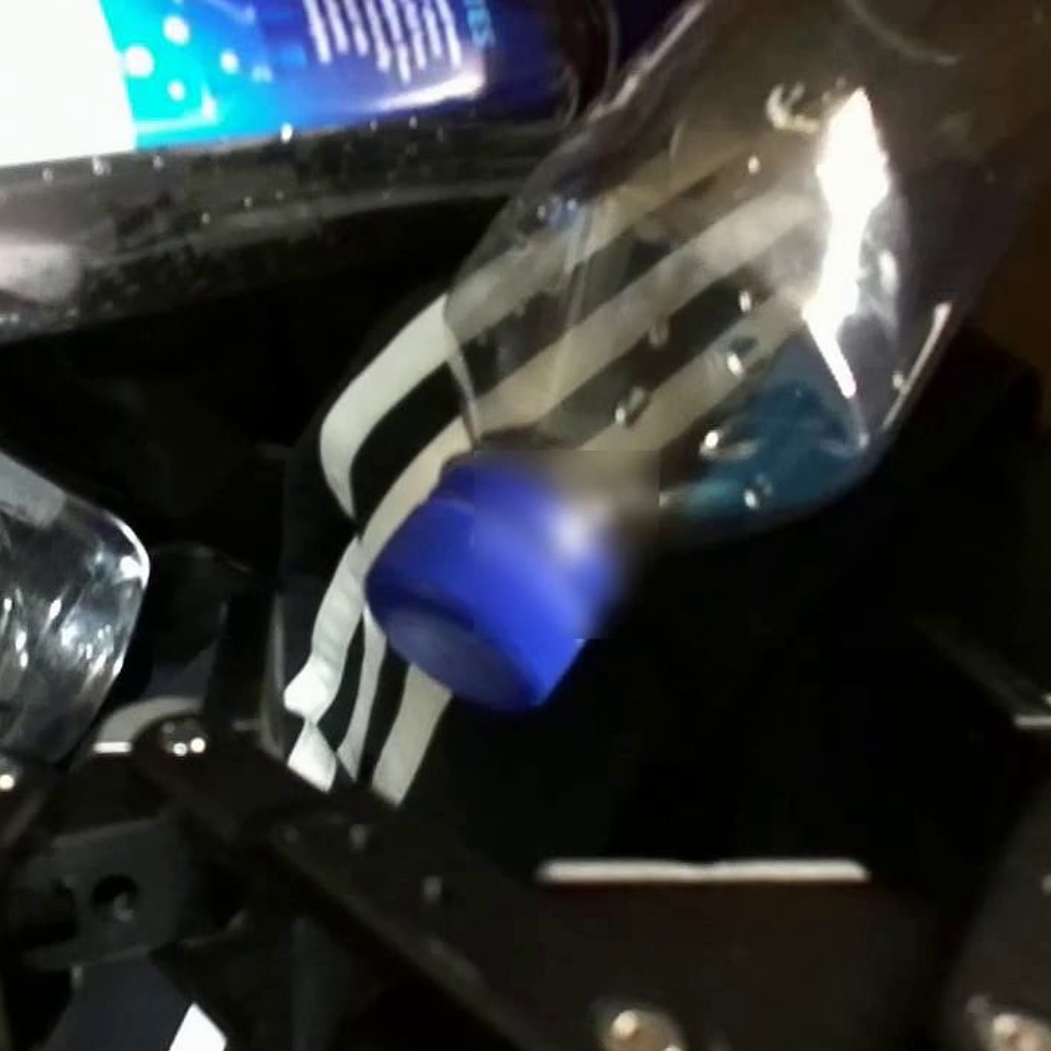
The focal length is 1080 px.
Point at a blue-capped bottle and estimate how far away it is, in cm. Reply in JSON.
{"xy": [729, 267], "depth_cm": 14.4}
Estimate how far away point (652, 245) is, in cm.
14.8
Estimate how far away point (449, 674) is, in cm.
15.3
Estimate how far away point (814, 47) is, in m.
0.153
